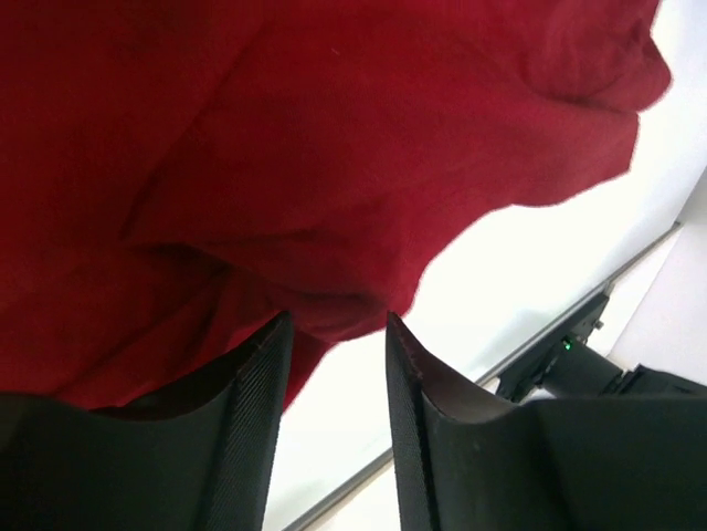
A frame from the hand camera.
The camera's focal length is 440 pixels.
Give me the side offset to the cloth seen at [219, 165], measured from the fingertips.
Around 1.0 in to the left.

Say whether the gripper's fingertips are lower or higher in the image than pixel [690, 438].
The gripper's fingertips are higher in the image.

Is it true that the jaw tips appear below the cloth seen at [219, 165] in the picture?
Yes.

